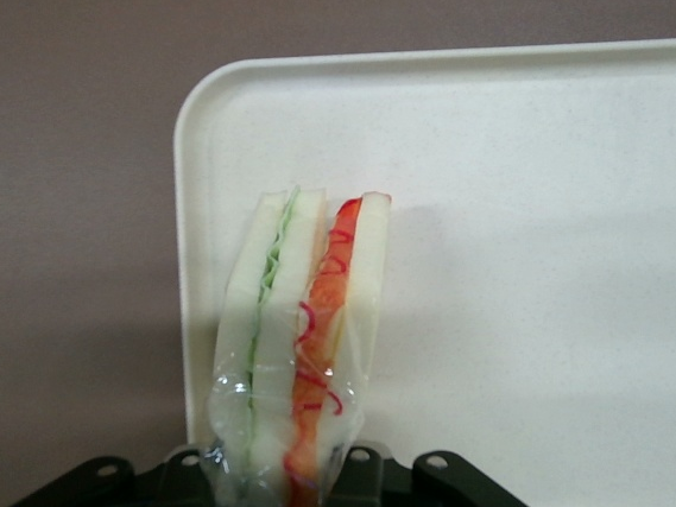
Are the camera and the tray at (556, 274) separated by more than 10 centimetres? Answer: Yes
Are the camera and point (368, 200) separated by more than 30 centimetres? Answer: No
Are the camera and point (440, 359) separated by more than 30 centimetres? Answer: No
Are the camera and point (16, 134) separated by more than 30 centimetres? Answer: No
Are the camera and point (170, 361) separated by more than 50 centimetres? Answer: No
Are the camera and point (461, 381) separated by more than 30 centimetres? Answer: No
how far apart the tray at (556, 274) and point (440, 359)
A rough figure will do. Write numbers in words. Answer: Six centimetres
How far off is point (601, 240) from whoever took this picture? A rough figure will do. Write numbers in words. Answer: Twenty centimetres
